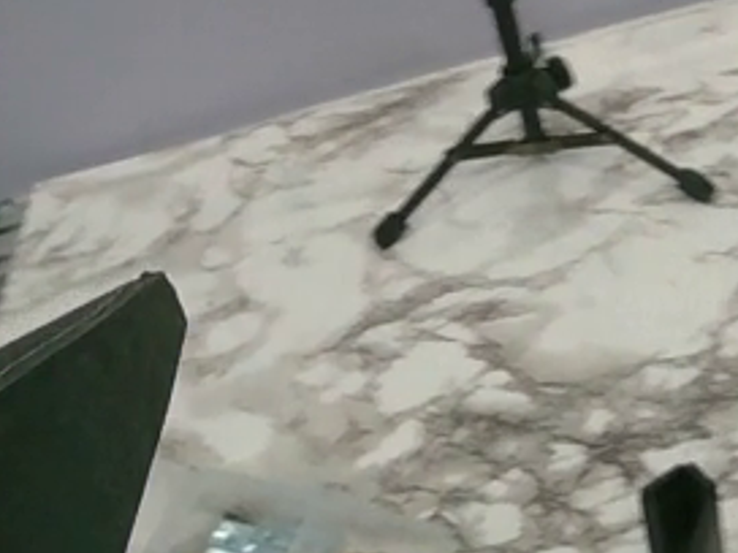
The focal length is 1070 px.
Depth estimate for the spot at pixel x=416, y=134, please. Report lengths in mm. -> 701
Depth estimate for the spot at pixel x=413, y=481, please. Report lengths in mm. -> 527
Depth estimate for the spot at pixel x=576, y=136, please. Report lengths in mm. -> 631
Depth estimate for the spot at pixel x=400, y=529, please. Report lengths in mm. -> 511
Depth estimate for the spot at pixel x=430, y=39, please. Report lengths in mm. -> 727
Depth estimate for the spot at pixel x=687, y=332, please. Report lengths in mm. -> 530
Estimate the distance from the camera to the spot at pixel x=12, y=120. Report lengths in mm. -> 762
